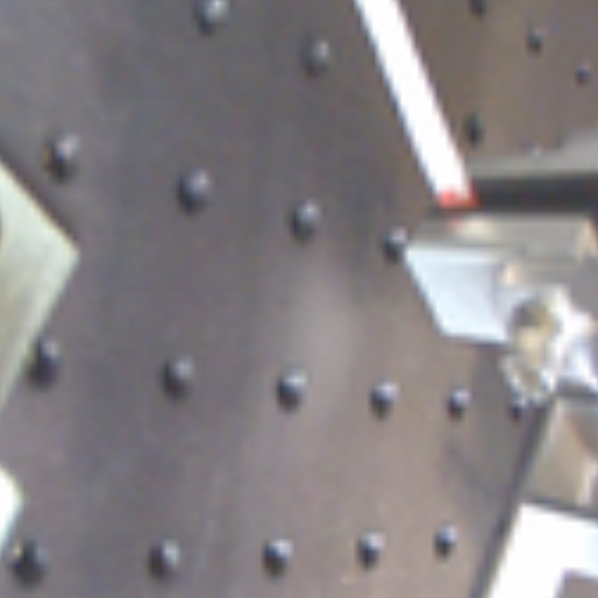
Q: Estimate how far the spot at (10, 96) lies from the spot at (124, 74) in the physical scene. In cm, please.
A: ~2 centimeters.
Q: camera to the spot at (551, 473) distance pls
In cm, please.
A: ~19 centimeters.
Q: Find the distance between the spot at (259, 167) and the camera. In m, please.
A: ~0.14 meters.
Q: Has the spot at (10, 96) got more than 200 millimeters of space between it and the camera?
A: No.
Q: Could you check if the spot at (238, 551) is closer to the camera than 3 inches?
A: No.
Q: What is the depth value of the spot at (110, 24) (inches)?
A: ~5 inches.
